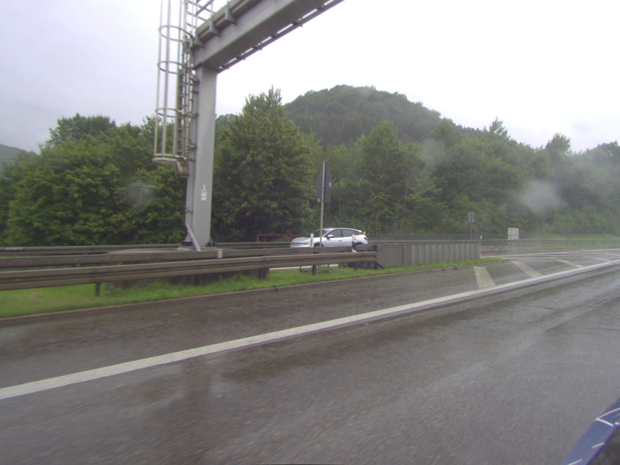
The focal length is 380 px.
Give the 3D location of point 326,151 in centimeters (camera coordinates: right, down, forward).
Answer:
(231, -1083, 5344)

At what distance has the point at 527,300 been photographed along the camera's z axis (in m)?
8.36

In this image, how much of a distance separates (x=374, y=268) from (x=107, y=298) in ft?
30.2

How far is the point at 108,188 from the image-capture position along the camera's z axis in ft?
77.5

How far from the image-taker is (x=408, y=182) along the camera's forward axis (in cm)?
4822

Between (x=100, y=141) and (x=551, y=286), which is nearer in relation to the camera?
(x=551, y=286)

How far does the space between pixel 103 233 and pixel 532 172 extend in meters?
51.3

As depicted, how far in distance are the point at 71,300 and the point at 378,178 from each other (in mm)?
52444

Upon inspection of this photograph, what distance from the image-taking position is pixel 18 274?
6449 mm

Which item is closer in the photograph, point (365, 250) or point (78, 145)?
point (365, 250)

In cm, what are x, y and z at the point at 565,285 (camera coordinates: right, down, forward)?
(710, 140, 1091)

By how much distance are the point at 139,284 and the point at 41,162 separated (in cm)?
2014

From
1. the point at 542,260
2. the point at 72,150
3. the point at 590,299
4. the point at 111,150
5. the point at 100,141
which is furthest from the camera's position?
the point at 100,141

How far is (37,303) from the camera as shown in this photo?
6.50 meters

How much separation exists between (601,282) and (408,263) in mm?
5684

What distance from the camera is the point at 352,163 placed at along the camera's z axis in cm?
5232

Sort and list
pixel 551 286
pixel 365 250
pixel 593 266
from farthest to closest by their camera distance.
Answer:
pixel 593 266 → pixel 365 250 → pixel 551 286

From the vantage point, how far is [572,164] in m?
70.1

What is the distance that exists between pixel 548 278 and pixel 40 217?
2434 centimetres

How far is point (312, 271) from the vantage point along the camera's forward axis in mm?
12322

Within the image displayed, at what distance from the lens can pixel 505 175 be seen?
4800 cm

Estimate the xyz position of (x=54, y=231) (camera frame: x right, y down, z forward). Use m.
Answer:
(-14.52, -0.06, 21.40)

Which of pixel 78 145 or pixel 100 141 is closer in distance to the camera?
pixel 78 145
